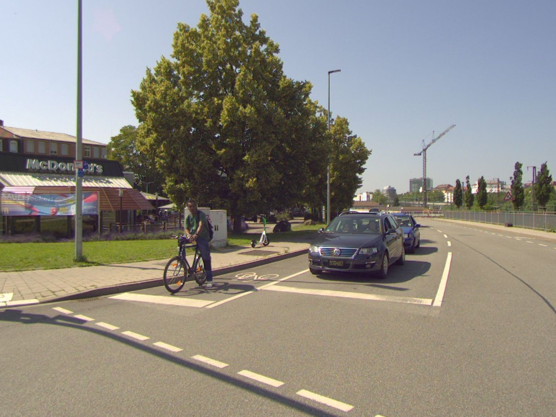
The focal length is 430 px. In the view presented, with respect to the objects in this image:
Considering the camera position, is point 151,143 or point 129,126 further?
point 129,126

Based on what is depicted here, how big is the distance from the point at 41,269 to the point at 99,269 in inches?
51.4

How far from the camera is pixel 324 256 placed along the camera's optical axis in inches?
387

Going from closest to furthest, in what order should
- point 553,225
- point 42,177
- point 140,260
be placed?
point 140,260 < point 42,177 < point 553,225

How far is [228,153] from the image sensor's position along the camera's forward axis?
19.8 metres

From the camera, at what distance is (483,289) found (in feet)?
27.7

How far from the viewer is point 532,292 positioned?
8.12 metres

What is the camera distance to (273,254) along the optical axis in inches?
527

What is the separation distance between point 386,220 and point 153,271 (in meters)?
6.20

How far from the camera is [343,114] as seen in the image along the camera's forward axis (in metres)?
40.6

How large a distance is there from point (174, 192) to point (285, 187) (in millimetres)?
5770

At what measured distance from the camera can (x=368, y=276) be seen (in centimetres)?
950

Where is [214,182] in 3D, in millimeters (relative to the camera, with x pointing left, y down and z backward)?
(3020, -1155, -19868)

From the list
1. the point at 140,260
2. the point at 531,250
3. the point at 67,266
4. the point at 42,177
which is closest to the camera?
the point at 67,266

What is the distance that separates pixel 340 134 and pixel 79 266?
3295 cm

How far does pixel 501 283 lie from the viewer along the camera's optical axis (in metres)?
9.05

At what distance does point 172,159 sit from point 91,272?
11610 mm

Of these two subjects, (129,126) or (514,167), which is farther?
(129,126)

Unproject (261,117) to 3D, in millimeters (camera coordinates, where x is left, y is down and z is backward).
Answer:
(864, -4376, -21141)

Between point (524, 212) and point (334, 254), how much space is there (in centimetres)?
3160

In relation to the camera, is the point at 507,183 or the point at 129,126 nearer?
the point at 507,183

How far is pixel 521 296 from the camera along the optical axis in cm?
778

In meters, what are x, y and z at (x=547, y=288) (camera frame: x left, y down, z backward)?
(-5.03, 1.44, -8.63)
